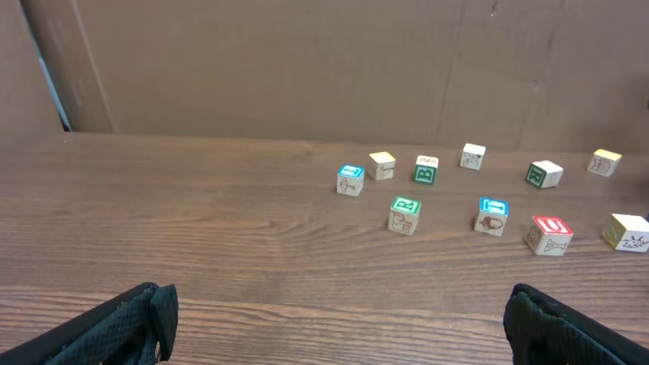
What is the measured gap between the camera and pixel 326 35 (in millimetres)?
556

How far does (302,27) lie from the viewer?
0.555 metres

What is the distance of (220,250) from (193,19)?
0.427m

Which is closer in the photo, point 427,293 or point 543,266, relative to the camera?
point 427,293

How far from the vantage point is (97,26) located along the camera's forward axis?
1.976 ft

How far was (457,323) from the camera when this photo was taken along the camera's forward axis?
284mm

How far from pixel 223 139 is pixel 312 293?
1.346 ft

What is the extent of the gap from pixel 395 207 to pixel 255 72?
377mm

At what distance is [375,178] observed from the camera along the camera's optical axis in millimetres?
499

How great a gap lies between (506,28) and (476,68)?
7.0 centimetres

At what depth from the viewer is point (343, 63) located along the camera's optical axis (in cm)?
57.6

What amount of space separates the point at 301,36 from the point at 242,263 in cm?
39.6

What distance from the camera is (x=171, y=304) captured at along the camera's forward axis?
0.314 feet

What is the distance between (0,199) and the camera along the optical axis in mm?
448

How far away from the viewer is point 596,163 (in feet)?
1.714

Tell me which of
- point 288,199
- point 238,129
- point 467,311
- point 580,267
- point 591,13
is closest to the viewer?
point 467,311

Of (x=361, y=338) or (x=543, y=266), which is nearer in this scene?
(x=361, y=338)

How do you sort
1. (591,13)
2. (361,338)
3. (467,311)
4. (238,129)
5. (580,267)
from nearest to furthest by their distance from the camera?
1. (361,338)
2. (467,311)
3. (580,267)
4. (591,13)
5. (238,129)

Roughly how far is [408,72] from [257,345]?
480 mm

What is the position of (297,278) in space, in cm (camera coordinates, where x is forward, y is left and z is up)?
(32.8, 2.7, -9.4)

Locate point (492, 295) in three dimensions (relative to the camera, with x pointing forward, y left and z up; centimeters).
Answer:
(31.0, -15.7, -10.5)

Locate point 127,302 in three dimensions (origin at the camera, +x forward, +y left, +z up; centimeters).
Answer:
(7.7, 4.6, -2.8)

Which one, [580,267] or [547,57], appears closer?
[580,267]
